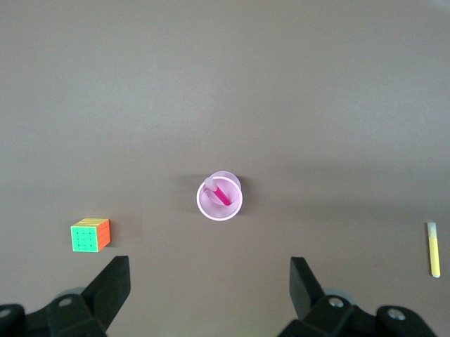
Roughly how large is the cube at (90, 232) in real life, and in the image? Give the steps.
Real span ≈ 7.7 cm
Opposite edges: (90, 218), (90, 251)
Span in pixels = 251 - 218 = 33 px
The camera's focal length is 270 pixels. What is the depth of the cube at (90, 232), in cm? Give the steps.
Distance = focal length · real span / span in pixels = 270 · 7.7 / 33 = 63.0 cm
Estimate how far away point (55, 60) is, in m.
0.615
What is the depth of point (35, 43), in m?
0.613
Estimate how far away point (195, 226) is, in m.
0.647
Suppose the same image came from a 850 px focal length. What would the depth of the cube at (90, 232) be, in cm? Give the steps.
Distance = focal length · real span / span in pixels = 850 · 7.7 / 33 = 198.3 cm
